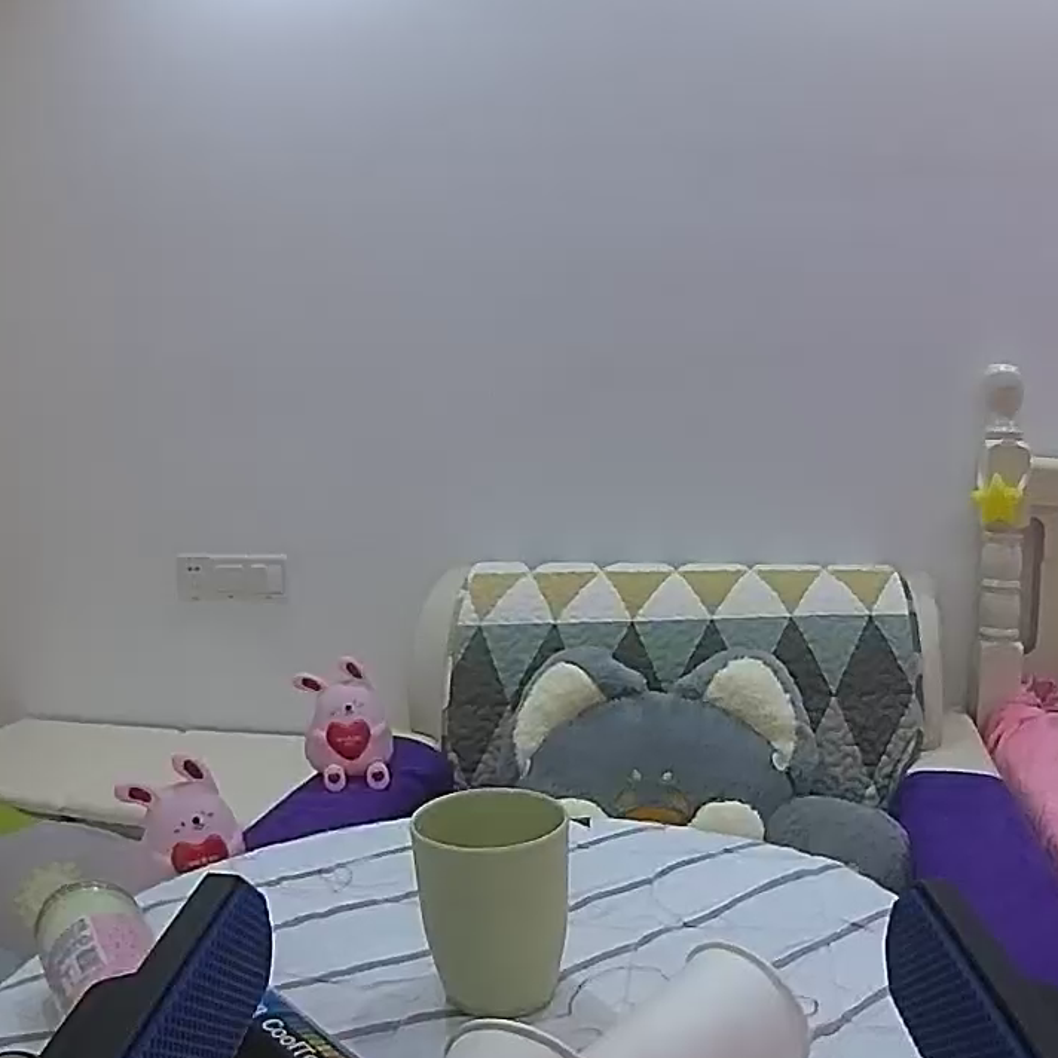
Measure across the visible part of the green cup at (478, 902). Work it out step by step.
True size ~ 7.2 cm
Opposite edges: (419, 902), (568, 902)
Apparent size = 568 - 419 = 149 px
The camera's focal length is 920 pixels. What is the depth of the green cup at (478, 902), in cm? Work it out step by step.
Distance = focal length * true size / apparent size = 920 * 7.2 / 149 = 44.5 cm
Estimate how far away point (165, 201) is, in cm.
144.6
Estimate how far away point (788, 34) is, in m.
1.155
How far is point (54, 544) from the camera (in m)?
1.668
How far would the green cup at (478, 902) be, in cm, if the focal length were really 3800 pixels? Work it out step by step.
Distance = focal length * true size / apparent size = 3800 * 7.2 / 149 = 183.6 cm
